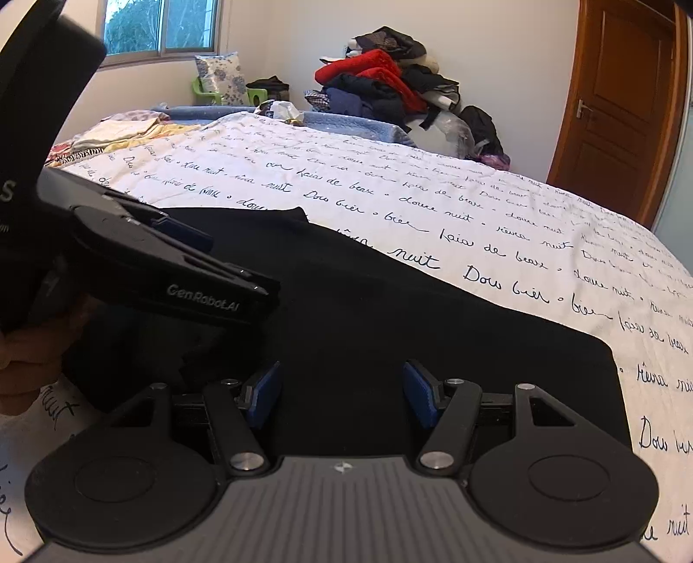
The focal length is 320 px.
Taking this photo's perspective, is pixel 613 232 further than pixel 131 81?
No

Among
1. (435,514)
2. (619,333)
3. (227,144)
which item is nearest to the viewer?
(435,514)

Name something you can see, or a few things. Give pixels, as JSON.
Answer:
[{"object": "pants", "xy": [390, 328]}]

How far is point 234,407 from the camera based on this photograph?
7.7cm

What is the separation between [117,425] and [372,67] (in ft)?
6.829

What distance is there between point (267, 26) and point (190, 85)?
1015 millimetres

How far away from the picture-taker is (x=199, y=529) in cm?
3.6

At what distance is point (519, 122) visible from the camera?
186.1 centimetres

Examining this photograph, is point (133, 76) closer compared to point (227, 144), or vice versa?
point (227, 144)

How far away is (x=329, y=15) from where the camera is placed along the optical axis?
1.975 meters

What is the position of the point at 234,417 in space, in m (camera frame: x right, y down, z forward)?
(-0.027, 0.031, 0.072)

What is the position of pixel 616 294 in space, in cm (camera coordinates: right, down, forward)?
(32.9, 0.2, 28.5)

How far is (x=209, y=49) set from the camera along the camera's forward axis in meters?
2.026

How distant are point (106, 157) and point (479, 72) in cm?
236.3

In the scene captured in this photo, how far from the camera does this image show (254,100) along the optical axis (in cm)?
226.9

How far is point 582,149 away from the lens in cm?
166.9

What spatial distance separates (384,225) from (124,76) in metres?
2.414

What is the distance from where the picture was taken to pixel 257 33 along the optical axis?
222.8 cm
